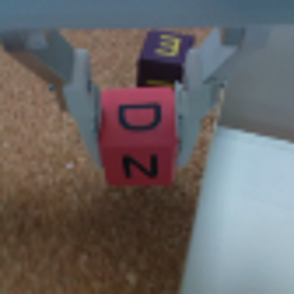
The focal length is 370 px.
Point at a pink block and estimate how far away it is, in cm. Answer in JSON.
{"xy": [138, 141], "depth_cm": 17.0}
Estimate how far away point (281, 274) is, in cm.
30.7
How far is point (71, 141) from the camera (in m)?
0.237
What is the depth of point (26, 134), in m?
0.239
